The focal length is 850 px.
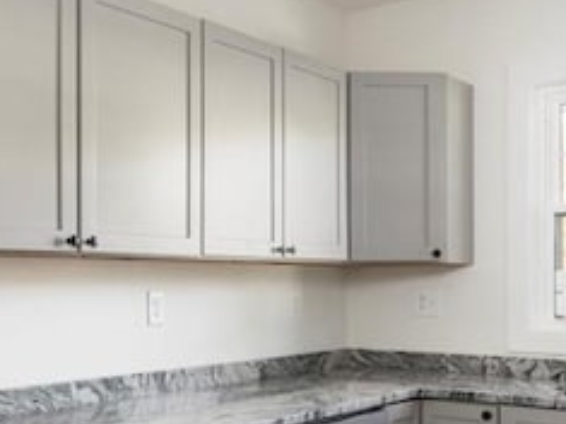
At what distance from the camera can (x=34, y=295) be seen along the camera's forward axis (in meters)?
2.55

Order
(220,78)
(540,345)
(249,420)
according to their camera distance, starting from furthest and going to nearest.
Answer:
(540,345) > (220,78) > (249,420)

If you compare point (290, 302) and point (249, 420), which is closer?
point (249, 420)

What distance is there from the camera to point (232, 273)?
344 centimetres

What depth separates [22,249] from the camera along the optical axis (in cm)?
212

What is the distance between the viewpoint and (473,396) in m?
3.25

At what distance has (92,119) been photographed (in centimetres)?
237

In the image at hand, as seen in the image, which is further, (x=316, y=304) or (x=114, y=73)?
(x=316, y=304)

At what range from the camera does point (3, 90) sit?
2.11 metres

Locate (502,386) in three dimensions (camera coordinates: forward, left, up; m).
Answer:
(3.46, -0.83, -0.69)

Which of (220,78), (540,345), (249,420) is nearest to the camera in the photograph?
(249,420)

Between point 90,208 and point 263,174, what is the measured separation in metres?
0.92

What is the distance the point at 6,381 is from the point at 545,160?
2.46m

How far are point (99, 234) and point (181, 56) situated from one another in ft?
2.27

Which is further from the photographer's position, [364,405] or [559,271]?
[559,271]

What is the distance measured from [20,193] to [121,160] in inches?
16.0

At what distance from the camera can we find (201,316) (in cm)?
325

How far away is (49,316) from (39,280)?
0.12 metres

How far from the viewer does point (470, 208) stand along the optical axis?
3.86 m

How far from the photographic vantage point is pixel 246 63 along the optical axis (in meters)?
3.06

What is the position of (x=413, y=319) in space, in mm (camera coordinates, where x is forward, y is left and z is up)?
(3997, -574, -495)

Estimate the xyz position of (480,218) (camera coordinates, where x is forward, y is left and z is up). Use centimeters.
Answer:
(387, -82, -4)

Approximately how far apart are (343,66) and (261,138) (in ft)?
4.16
